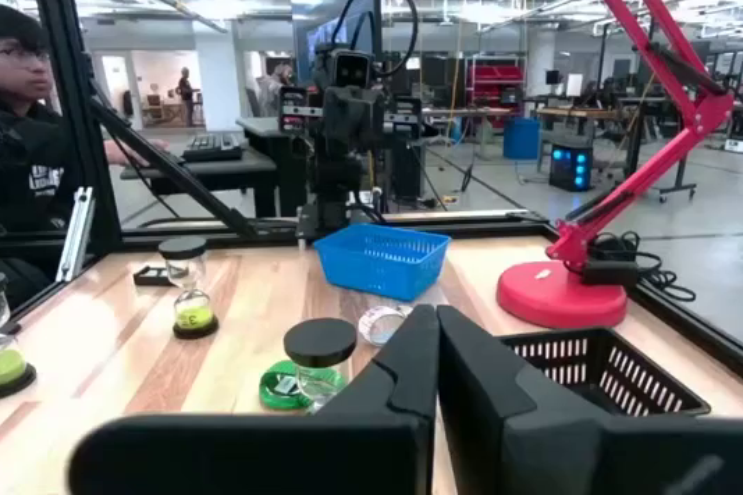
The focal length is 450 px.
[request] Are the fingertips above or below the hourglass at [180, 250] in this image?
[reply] below
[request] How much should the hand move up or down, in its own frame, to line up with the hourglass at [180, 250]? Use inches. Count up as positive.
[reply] -4.1
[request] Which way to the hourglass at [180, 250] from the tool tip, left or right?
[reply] left
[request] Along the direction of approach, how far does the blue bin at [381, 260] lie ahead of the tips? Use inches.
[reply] 16.3
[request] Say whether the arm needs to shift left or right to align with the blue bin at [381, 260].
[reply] left
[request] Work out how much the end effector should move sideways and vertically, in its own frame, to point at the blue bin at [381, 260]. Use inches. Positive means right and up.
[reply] (-1.0, -6.0)
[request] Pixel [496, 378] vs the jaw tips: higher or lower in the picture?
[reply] lower
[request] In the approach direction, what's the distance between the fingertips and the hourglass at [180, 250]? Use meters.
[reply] 0.316
